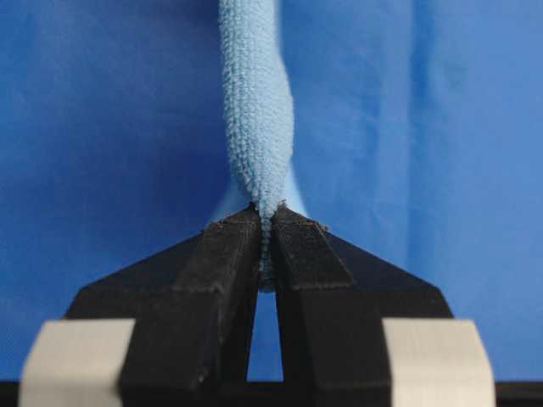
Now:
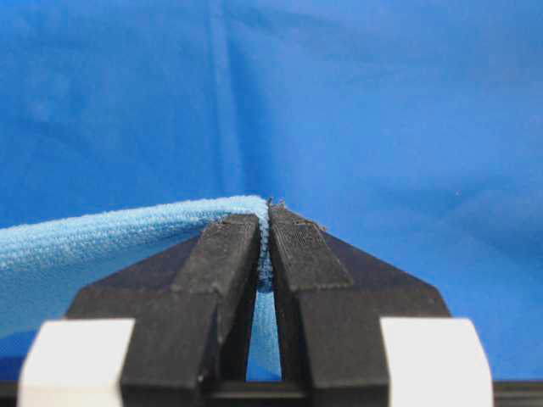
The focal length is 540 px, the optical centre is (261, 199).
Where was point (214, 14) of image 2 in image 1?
out of view
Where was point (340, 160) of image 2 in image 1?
out of view
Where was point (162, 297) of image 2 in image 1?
on the gripper
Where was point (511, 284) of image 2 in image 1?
out of view
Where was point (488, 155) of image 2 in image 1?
out of view
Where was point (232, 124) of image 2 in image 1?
out of view
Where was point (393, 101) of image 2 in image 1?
out of view
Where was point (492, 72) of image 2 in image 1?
out of view
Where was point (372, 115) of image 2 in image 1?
out of view
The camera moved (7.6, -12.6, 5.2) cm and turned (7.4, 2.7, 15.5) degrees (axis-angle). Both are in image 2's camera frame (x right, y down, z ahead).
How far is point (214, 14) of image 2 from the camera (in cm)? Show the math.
Match in image 1: out of view, so can't triangulate
Depth by eye ≈ 35.4 cm
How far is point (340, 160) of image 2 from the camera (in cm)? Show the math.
Match in image 1: out of view, so can't triangulate
Depth by eye ≈ 32.4 cm
